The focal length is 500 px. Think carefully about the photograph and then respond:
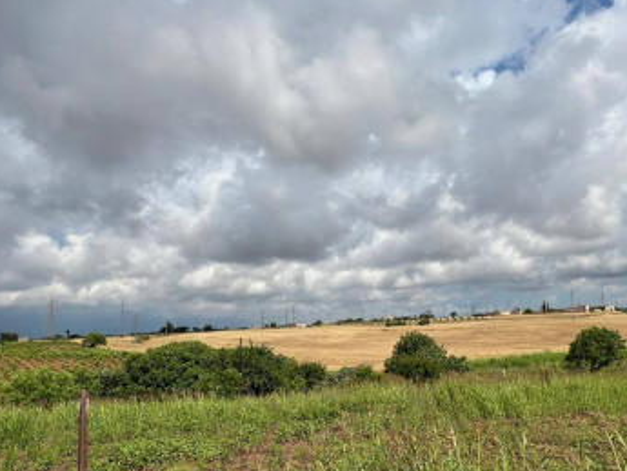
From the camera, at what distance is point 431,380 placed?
1975 cm

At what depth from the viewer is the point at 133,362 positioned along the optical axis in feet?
82.6

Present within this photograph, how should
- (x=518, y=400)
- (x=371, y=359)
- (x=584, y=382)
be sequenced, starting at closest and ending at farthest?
1. (x=518, y=400)
2. (x=584, y=382)
3. (x=371, y=359)

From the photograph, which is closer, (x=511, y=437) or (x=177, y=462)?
(x=511, y=437)

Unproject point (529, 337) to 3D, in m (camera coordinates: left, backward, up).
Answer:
(-30.27, -64.59, -14.59)

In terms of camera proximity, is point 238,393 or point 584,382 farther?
point 238,393

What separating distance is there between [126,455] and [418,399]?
6871mm

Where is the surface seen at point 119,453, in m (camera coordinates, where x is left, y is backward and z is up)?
(3.44, -9.26, -4.06)

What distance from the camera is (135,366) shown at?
81.7ft

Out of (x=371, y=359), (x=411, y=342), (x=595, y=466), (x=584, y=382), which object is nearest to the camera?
(x=595, y=466)

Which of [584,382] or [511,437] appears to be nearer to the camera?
[511,437]

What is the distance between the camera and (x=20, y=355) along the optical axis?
237ft

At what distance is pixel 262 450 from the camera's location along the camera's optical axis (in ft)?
30.7

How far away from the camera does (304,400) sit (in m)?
13.2

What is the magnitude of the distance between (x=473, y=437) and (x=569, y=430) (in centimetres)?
238

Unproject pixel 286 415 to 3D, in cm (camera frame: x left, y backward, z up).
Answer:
(58, -1210, -455)

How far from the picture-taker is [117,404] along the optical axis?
15.2 m

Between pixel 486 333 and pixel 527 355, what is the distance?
27.6 metres

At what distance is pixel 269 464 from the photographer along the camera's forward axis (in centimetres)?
816

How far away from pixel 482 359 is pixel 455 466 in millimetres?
46055

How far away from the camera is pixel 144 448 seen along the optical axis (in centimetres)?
944

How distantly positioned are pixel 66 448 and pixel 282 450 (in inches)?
162

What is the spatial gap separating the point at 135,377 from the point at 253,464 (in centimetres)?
1804
